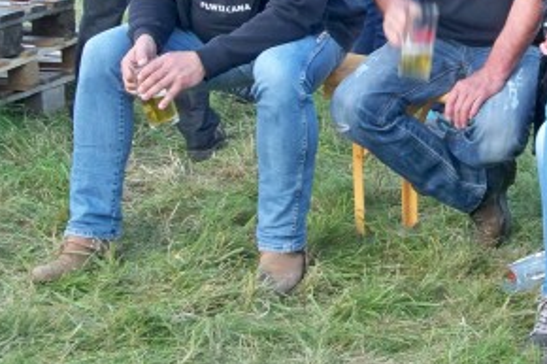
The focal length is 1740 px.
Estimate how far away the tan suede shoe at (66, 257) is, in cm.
457.7
